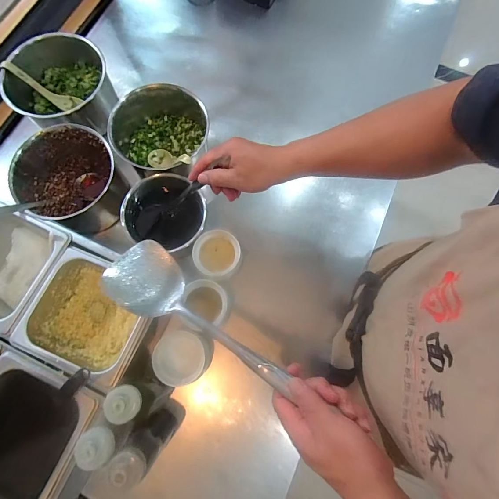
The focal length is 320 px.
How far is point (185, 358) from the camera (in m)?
0.49
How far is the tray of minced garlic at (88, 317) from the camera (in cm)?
50.3
